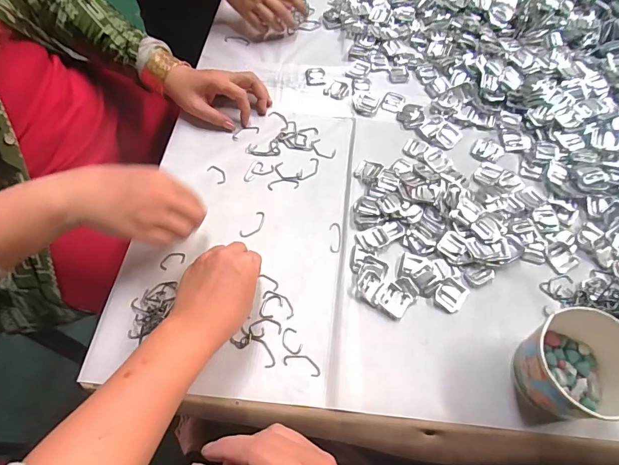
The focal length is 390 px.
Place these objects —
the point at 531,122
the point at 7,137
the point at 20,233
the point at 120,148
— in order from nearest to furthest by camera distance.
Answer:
1. the point at 20,233
2. the point at 7,137
3. the point at 531,122
4. the point at 120,148

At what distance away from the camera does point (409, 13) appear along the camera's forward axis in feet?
2.225

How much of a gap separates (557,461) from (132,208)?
0.479 m

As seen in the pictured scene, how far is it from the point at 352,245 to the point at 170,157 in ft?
0.933

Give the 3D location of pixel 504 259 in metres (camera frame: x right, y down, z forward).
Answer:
(0.222, 0.031, 0.447)

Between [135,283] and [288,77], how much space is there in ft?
1.286

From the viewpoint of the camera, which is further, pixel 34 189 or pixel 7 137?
pixel 7 137

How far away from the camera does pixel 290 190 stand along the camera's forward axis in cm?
51.6

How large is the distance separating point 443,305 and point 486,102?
1.069 feet

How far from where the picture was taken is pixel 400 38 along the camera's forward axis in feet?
2.163

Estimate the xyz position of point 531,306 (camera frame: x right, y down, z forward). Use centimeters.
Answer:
(24.4, 8.1, 43.0)

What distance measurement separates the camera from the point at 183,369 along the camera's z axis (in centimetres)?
31.1

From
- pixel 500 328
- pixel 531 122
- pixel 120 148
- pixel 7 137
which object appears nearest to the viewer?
pixel 500 328

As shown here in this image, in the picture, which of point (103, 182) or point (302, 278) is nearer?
point (103, 182)

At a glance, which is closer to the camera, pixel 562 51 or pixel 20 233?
pixel 20 233

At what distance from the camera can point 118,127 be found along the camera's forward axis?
26.14 inches

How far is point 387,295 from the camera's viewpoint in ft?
1.424

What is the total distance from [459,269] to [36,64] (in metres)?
0.616

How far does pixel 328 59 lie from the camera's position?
646 mm

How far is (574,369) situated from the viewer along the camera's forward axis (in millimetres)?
385

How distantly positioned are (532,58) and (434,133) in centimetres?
19.7

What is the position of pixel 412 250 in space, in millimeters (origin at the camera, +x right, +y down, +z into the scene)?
(121, 21, 462)

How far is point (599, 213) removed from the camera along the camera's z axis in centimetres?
47.9
